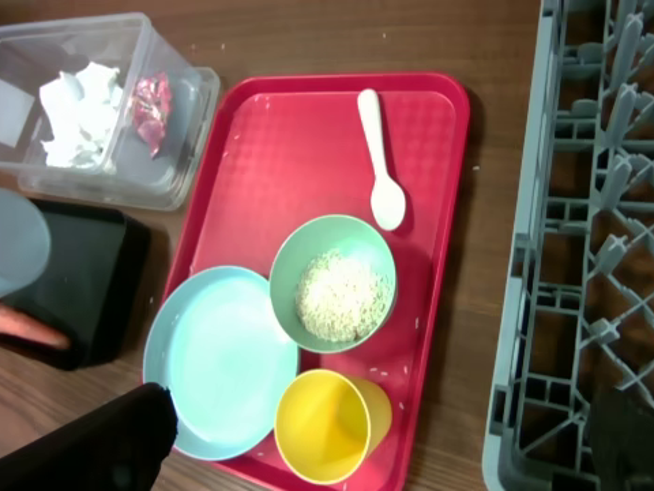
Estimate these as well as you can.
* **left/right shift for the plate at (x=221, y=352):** 16.1 cm left
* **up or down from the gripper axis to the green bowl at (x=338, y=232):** down
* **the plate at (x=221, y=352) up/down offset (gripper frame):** 21.5 cm down
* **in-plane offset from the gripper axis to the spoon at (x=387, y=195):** 0.6 cm right, 6.1 cm down
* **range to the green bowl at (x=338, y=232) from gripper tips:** 31.6 cm
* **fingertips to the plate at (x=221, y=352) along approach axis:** 28.9 cm
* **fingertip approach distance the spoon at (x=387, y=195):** 32.9 cm
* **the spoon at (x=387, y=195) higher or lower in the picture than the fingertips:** higher
